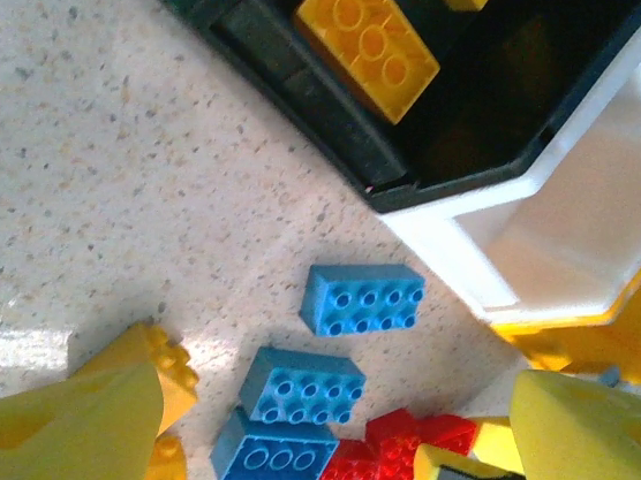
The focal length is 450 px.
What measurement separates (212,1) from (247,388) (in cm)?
18.3

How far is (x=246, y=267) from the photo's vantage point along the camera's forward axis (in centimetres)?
21.6

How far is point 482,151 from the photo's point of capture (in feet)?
0.567

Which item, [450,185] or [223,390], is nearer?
[450,185]

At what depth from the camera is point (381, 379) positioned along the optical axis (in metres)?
0.294

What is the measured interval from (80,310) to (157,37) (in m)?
0.113

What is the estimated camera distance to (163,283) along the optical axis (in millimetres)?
199

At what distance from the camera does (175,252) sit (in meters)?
0.196

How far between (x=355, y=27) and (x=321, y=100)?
35 millimetres

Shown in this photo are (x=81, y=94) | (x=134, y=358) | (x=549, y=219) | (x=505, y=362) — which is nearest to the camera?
(x=81, y=94)

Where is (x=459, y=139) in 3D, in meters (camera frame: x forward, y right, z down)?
(0.183, 0.057, -0.041)

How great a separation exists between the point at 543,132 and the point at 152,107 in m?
0.146

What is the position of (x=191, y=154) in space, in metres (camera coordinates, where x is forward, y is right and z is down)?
(0.183, -0.053, -0.035)

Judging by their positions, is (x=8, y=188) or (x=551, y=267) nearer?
(x=8, y=188)

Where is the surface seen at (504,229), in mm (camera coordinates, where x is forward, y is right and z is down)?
(291, 120, -7)

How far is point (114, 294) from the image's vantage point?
0.191 m

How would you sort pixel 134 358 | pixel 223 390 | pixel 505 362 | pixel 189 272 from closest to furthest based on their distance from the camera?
pixel 134 358 → pixel 189 272 → pixel 223 390 → pixel 505 362

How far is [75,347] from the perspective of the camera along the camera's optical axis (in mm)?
192

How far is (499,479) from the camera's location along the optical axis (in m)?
0.251

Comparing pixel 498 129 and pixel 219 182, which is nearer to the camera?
pixel 498 129

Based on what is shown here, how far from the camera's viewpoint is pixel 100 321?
0.193 meters

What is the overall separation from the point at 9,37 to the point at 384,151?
5.19 inches

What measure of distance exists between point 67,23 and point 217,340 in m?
0.147
